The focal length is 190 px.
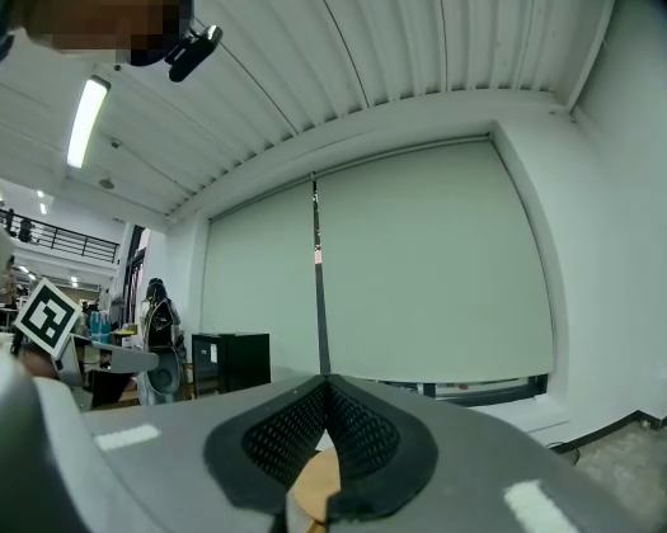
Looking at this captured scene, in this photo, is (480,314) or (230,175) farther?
(230,175)

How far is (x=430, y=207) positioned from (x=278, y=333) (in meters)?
1.636

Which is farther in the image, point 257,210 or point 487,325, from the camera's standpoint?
point 257,210

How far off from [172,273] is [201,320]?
938mm

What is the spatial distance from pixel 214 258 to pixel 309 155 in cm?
171.4

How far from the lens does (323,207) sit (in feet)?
5.689

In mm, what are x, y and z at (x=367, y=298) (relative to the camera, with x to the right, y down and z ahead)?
(260, 243, 1418)

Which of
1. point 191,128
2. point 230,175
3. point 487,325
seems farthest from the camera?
point 230,175

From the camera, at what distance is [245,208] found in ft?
7.126

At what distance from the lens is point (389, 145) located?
150.0 cm

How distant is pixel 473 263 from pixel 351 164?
1316 mm

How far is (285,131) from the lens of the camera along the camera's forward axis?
1.638 metres

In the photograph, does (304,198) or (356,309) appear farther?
(304,198)

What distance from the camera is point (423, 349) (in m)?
1.173

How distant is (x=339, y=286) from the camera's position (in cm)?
153.6

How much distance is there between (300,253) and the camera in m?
1.715

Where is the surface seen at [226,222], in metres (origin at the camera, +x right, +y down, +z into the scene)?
(-1.382, -0.587, 2.278)

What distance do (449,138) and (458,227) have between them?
2.717 ft

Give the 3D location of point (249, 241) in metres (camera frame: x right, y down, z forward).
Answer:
(-0.925, -0.283, 2.013)

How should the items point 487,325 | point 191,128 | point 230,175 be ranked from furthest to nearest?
point 230,175 → point 191,128 → point 487,325

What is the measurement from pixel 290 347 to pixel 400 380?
0.941m

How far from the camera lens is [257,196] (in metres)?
2.108

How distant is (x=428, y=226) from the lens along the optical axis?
4.322 ft
